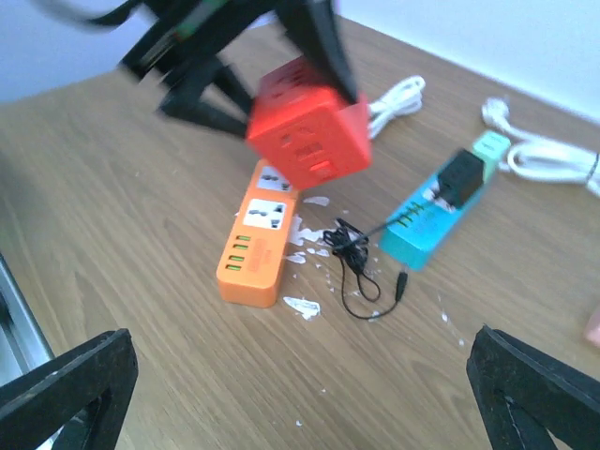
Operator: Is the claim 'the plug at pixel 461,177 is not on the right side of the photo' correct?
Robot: no
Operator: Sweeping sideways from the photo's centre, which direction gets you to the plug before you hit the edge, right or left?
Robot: right
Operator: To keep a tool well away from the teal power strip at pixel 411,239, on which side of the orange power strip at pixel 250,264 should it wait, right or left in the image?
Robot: left
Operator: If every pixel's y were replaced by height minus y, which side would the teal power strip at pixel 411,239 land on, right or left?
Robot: right
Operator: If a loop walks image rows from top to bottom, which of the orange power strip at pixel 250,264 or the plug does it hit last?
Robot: the orange power strip
